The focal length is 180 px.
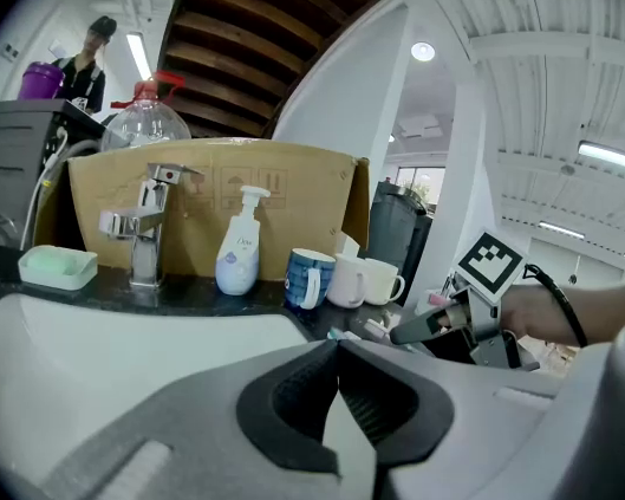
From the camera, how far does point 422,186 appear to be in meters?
3.506

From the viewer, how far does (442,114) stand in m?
2.177

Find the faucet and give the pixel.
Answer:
[148,226]

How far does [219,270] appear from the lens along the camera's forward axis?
0.863ft

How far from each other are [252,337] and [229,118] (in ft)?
7.188

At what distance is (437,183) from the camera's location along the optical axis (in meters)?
3.206

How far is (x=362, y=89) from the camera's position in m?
0.793

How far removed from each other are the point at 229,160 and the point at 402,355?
32.3cm

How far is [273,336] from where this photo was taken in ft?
0.703

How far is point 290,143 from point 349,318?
0.318m

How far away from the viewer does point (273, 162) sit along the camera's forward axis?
0.286 meters

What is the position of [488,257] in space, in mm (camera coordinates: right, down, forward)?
(181, 7, 133)

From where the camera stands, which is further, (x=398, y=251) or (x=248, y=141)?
(x=398, y=251)

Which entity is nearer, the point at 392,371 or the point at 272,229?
the point at 392,371

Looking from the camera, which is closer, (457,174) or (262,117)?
(457,174)

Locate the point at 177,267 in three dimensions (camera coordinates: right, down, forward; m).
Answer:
(-0.241, 0.030, 0.285)

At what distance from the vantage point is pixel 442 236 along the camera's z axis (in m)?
1.130

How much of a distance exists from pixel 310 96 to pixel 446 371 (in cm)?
200.0
